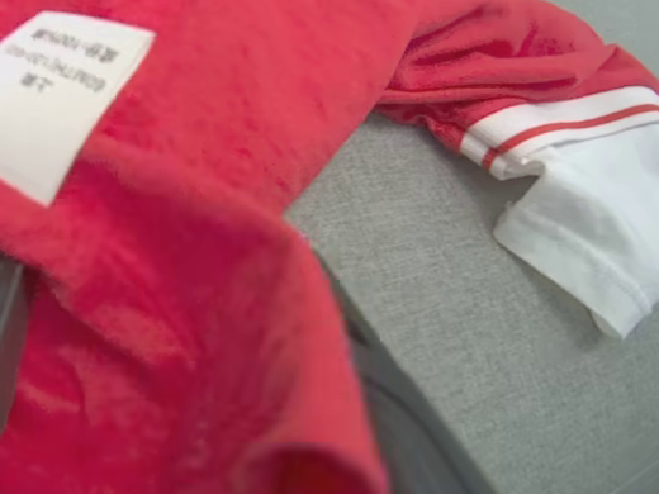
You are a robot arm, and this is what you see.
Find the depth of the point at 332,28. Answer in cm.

From the viewpoint of this photo, the point at 332,28 is 18.1 cm away.

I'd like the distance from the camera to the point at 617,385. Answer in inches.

Measured from the camera, the point at 617,385 is 10.8 in away.

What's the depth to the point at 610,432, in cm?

From where the picture was taken, the point at 610,432 is about 26.2 cm away.

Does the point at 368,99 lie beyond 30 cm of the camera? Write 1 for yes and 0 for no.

0

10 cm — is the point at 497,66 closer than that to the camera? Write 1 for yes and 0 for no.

0

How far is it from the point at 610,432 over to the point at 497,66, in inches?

The point at 610,432 and the point at 497,66 are 5.5 in apart.

